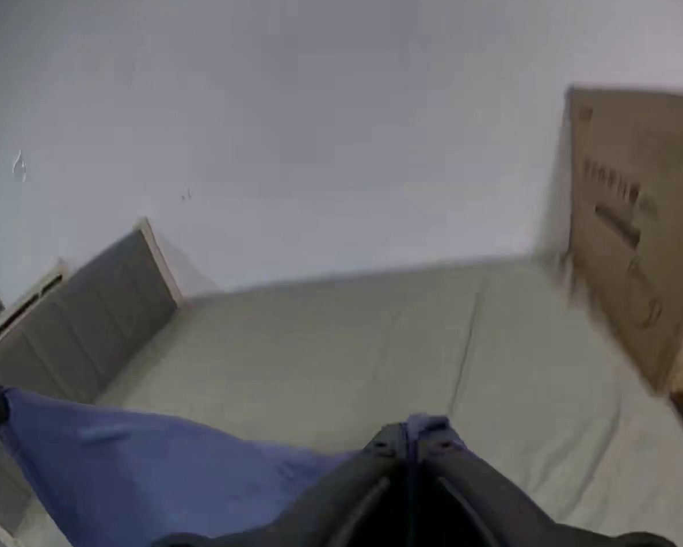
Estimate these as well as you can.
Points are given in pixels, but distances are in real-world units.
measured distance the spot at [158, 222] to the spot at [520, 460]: 1401 millimetres.
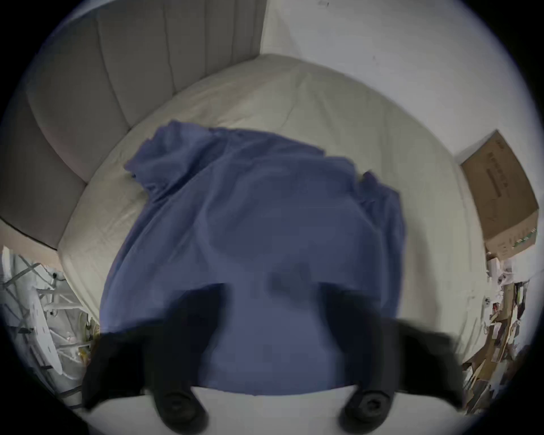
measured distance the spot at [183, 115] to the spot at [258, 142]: 187 millimetres.
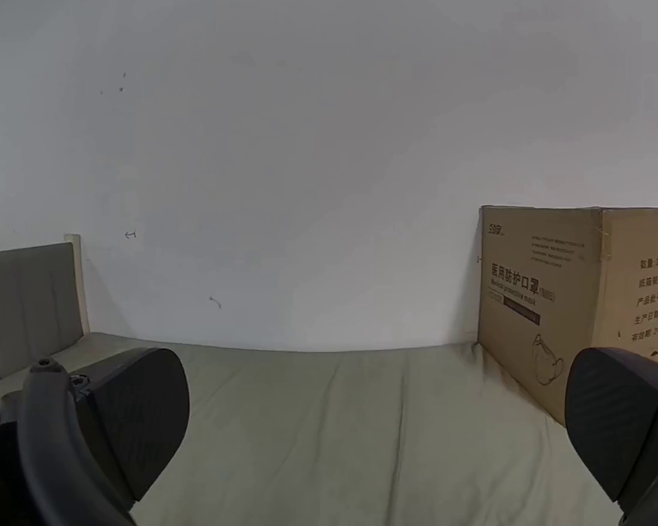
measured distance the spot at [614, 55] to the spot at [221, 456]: 1974 millimetres.
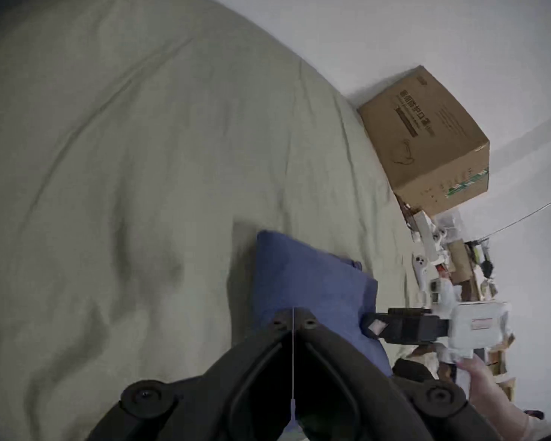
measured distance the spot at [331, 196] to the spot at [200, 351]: 328 millimetres.
